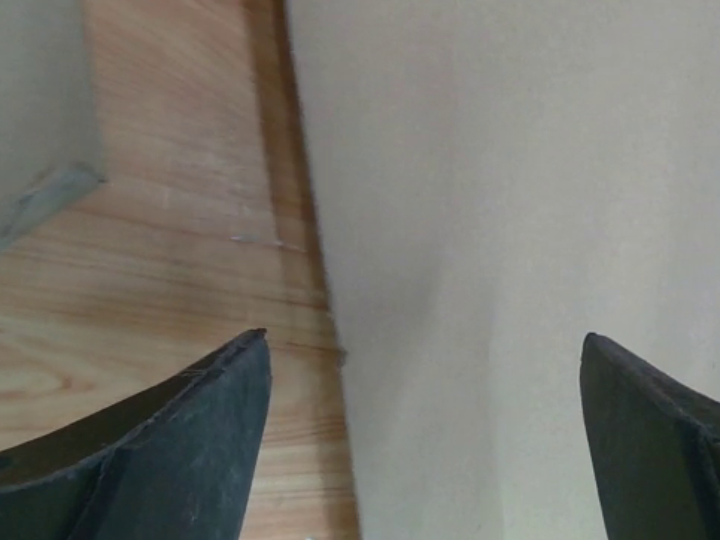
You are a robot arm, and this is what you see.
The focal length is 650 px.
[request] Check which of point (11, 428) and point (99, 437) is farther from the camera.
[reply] point (11, 428)
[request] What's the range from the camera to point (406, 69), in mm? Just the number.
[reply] 177
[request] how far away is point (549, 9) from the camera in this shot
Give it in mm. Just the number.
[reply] 199
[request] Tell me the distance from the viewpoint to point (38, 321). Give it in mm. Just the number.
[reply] 141
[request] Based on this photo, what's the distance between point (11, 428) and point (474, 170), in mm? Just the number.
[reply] 134
